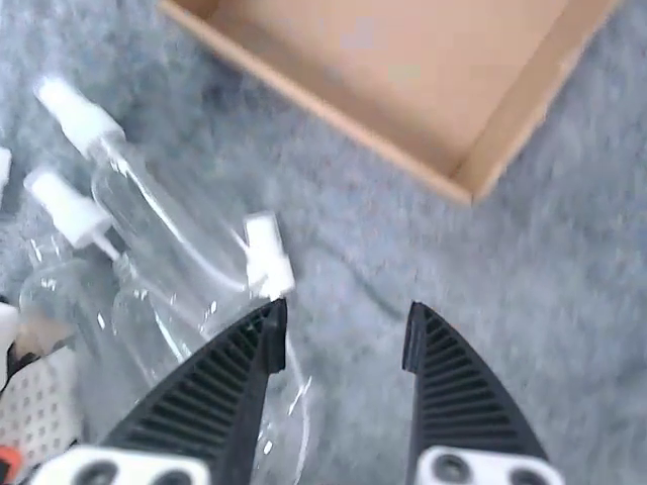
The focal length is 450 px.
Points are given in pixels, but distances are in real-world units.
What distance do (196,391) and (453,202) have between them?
179 mm

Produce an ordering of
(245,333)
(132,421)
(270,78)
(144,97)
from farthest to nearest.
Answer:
(144,97) > (270,78) > (245,333) > (132,421)

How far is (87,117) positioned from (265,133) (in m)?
0.089

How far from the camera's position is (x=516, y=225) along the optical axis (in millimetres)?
242

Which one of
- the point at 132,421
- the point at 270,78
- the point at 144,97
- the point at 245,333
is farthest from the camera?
the point at 144,97

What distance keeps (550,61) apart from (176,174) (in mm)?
188

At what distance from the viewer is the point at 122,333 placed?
9.89 inches

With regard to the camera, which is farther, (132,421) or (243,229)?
(243,229)

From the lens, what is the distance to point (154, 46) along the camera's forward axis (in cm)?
23.1

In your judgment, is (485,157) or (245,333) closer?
(245,333)

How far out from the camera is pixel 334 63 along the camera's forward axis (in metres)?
0.231

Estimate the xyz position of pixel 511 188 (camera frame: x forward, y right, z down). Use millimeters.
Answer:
(238, 93, -29)

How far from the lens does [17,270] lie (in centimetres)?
24.6

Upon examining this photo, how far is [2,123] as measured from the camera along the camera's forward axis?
0.236 metres

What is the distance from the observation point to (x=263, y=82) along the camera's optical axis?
0.232 m

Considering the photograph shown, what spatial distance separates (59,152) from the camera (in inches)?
9.37

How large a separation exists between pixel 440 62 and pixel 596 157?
0.095 m

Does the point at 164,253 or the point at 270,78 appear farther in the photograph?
the point at 164,253

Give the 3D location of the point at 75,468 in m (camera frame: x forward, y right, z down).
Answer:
(0.072, -0.041, 0.036)

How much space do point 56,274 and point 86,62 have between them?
0.112 m

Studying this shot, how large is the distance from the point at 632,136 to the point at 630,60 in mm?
38

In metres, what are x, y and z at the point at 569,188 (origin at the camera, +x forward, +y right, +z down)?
(0.238, 0.123, -0.029)

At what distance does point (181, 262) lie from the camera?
246 mm
